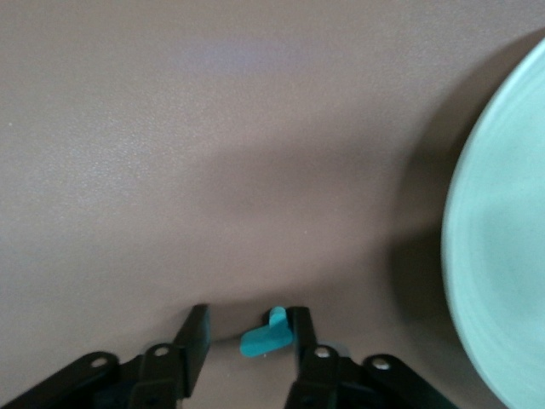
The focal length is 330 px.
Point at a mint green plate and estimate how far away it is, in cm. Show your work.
Pixel: (495, 215)
Opposite edges: (493, 97), (493, 390)
Apparent size = 390 − 97 = 293 px
True size ≈ 11.5 cm
Distance = focal length × true size / apparent size = 330 × 11.5 / 293 = 13.0 cm
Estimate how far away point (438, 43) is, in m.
0.137
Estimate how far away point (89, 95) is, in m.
0.141
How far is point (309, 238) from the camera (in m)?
0.150
